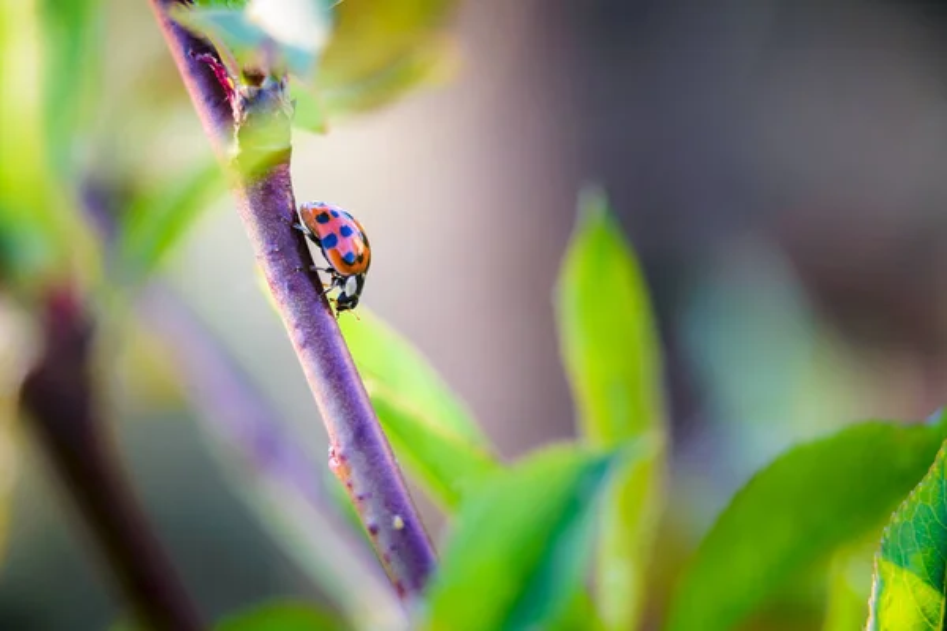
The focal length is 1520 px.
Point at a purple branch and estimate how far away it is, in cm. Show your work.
Location: (272, 461)
Edges: (149, 287), (385, 625)
Size in pixels = sqrt((385 - 149)**2 + (625 - 287)**2) = 412 px
True size ~ 3.7 cm
Depth = focal length * true size / size in pixels = 1520 * 3.7 / 412 = 13.7 cm
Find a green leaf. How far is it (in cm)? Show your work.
Location: (419, 410)
Edges: (354, 319), (467, 485)
Size in pixels = sqrt((467 - 354)**2 + (485 - 319)**2) = 201 px
True size ~ 1.3 cm
Depth = focal length * true size / size in pixels = 1520 * 1.3 / 201 = 9.8 cm
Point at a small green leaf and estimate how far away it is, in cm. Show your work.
Location: (407, 376)
Edges: (343, 317), (488, 450)
Size in pixels = sqrt((488 - 343)**2 + (450 - 317)**2) = 197 px
True size ~ 1.3 cm
Depth = focal length * true size / size in pixels = 1520 * 1.3 / 197 = 10.0 cm
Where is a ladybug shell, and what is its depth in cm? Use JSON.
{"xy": [338, 237], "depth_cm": 8.7}
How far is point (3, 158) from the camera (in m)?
0.130
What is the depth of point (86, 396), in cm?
13.1
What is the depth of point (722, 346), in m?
0.170
